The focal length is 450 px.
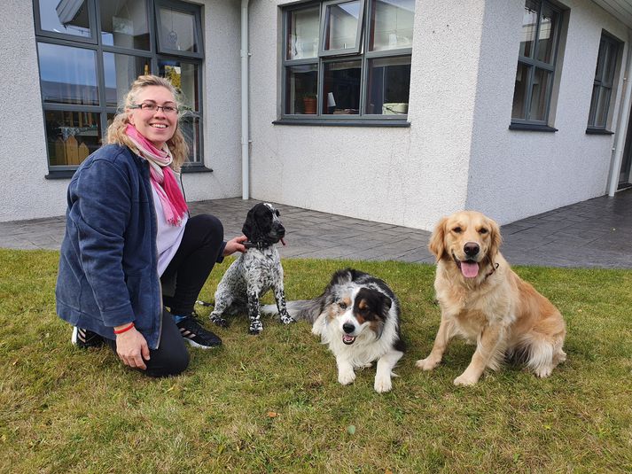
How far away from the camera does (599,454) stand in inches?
81.6

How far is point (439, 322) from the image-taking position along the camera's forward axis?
355 cm

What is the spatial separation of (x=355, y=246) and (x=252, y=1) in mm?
5334

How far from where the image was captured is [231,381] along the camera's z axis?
262 centimetres

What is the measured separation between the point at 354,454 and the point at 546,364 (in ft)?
4.57

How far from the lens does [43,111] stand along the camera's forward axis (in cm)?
664

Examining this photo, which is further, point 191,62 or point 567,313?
point 191,62

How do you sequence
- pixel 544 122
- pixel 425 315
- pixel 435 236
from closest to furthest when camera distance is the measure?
pixel 435 236, pixel 425 315, pixel 544 122

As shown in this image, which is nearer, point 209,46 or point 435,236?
point 435,236

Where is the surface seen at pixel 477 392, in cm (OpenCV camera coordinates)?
(91, 88, 257)

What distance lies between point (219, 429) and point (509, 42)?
20.7 ft

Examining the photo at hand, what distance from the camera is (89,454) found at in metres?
1.99

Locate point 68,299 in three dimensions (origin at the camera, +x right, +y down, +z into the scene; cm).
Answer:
(-138, 35, 254)

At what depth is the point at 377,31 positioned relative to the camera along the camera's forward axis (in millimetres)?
6965

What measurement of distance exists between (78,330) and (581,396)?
2989mm

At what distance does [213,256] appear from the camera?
124 inches

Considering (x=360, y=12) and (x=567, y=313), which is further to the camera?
(x=360, y=12)

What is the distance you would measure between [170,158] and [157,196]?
0.26 m

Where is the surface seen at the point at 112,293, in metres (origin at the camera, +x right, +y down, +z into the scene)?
(-1.02, 0.28, 2.27)

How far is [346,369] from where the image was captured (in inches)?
108

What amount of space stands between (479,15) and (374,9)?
6.09 ft

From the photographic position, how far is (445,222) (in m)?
2.69

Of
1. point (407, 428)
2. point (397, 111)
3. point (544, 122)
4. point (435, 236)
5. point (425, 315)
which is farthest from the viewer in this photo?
point (544, 122)
